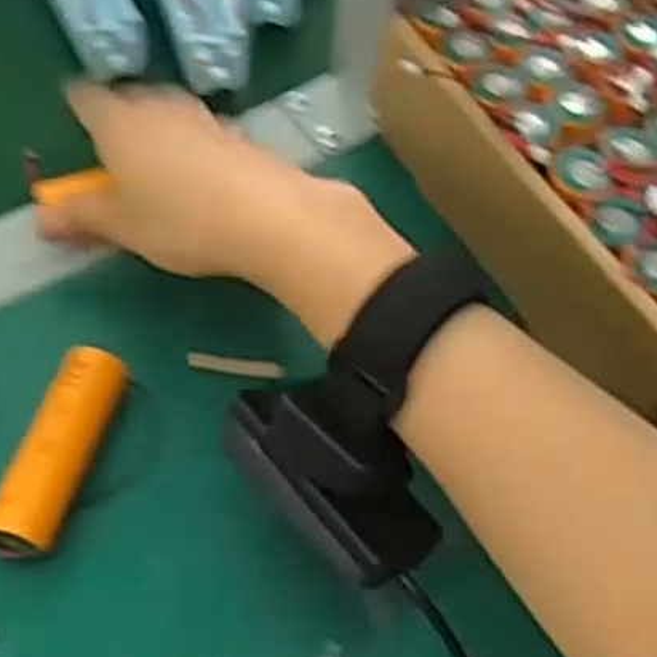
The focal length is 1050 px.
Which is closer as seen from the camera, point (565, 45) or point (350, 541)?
point (350, 541)

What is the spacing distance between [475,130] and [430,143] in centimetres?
3.5

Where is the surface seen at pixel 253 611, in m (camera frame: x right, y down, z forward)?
(-0.024, 0.091, 0.348)

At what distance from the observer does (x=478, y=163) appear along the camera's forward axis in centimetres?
38.4

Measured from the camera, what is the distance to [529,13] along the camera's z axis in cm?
40.3

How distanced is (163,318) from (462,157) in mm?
131

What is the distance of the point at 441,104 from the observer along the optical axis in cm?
39.0

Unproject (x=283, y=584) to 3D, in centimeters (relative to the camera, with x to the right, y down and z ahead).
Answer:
(-1.5, 8.3, 35.4)

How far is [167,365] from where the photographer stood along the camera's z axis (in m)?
0.401

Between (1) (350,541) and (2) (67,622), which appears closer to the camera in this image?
(1) (350,541)

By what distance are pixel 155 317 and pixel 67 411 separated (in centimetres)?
5.9

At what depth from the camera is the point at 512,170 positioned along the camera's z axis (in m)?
0.370

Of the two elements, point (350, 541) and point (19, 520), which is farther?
point (19, 520)

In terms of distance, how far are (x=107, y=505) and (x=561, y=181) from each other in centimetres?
19.4

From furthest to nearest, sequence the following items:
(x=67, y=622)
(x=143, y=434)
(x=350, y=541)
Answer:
(x=143, y=434), (x=67, y=622), (x=350, y=541)

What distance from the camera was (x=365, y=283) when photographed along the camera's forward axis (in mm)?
301

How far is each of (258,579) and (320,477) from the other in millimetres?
64

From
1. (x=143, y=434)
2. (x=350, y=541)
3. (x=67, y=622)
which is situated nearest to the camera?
(x=350, y=541)

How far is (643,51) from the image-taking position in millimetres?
391

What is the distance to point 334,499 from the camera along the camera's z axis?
307 millimetres

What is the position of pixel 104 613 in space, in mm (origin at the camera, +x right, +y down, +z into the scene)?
(-72, 91, 348)

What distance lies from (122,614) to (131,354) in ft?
0.328

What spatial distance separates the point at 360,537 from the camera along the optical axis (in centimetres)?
30.3
